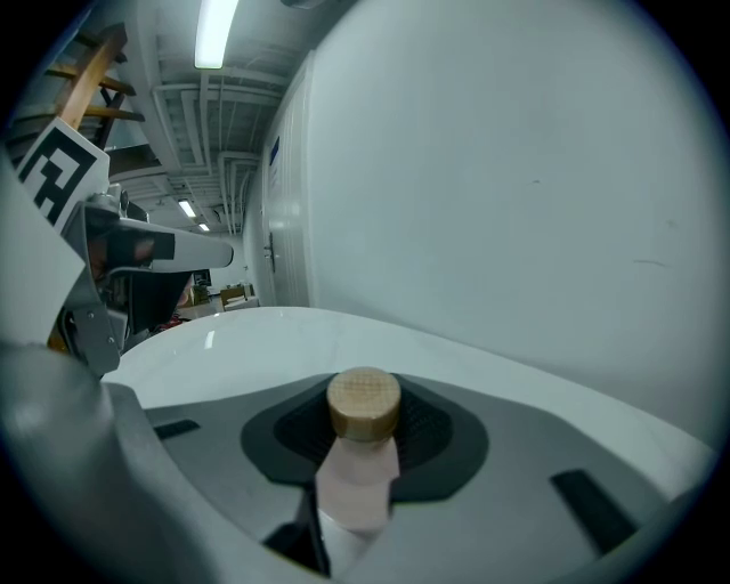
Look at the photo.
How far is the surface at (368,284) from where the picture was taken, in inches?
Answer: 16.7
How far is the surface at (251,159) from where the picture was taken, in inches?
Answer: 46.4
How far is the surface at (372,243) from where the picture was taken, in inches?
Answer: 15.3
